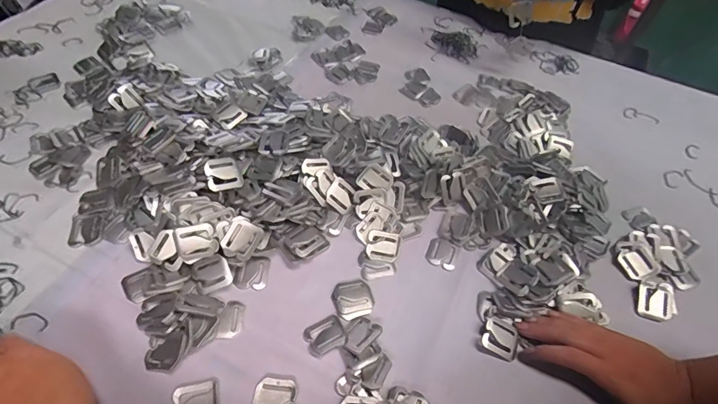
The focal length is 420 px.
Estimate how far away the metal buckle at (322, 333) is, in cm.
42.1
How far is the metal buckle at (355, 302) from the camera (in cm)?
44.8
